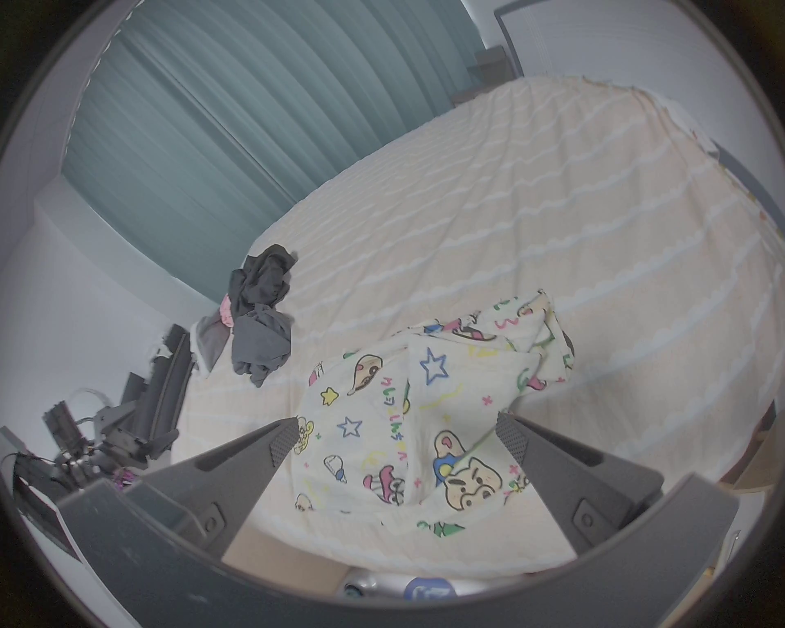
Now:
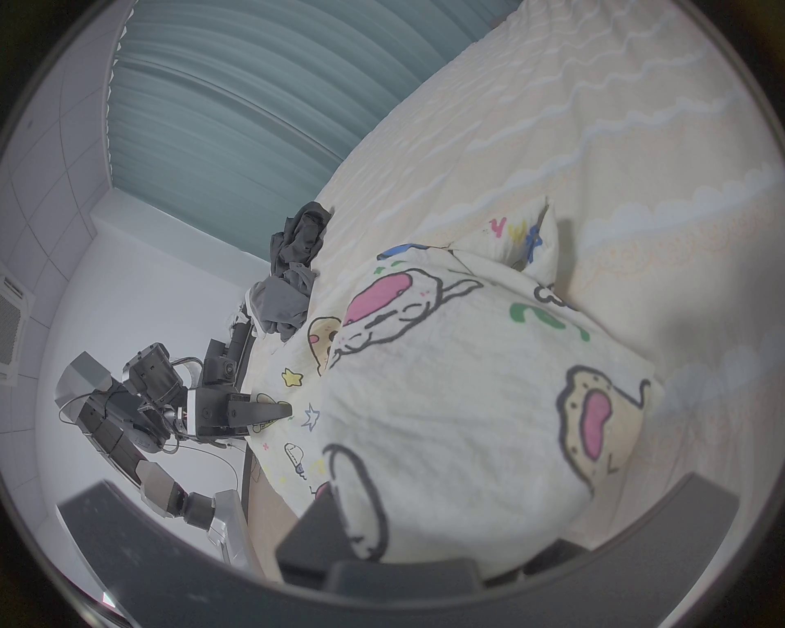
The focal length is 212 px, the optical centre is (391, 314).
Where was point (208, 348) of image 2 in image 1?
[126, 383]
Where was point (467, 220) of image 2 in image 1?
[446, 299]
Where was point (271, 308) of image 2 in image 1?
[248, 349]
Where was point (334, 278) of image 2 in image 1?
[321, 326]
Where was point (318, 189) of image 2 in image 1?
[263, 223]
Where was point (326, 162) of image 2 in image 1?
[276, 200]
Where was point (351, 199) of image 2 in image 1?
[319, 250]
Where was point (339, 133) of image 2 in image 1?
[295, 174]
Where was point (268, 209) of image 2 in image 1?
[208, 236]
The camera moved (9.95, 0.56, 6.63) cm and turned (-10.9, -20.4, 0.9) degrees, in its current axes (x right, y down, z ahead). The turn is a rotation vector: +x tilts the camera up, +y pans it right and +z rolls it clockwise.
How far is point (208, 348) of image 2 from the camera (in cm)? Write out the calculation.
Same point in image 1: (126, 383)
Lens distortion: too large to triangulate
Depth by eye ≈ 177.1 cm
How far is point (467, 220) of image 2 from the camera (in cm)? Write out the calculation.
Same point in image 1: (446, 299)
Lens distortion: too large to triangulate
Depth by eye ≈ 15.4 cm
